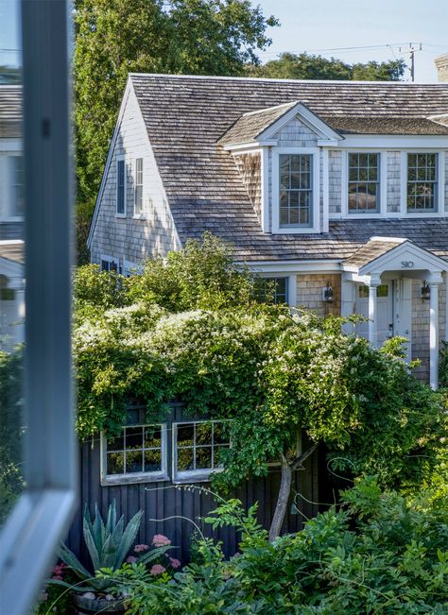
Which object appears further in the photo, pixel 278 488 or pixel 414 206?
pixel 414 206

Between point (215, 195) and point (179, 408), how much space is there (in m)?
7.02

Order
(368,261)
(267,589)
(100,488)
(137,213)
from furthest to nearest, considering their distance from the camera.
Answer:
(137,213)
(368,261)
(100,488)
(267,589)

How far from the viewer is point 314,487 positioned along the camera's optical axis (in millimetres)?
10984

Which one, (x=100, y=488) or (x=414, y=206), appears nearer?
(x=100, y=488)

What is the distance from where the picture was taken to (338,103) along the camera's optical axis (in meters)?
18.5

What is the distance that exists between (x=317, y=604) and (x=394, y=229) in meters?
12.2

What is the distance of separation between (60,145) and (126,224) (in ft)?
61.8

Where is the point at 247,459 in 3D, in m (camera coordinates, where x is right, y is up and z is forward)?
(0.26, -1.72, 10.23)

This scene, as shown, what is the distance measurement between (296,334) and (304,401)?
85 centimetres

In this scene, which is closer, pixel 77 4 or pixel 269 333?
pixel 269 333

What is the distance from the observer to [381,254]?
1565 centimetres

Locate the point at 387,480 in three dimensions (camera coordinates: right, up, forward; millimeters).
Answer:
(1843, -1956, 10242)

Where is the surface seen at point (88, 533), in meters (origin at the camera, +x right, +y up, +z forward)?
(-1.39, -2.32, 9.30)

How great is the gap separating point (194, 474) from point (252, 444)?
2.53ft

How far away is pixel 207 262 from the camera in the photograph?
565 inches

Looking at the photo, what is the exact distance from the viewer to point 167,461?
1038 cm

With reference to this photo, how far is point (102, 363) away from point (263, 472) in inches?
86.8

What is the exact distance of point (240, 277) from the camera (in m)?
14.4

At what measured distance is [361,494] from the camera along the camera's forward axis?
655cm

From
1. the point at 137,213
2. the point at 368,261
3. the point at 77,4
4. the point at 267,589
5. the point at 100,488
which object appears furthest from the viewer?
the point at 77,4

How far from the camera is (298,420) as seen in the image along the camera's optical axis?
33.6 ft

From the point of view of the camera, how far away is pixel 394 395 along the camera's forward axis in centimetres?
1052
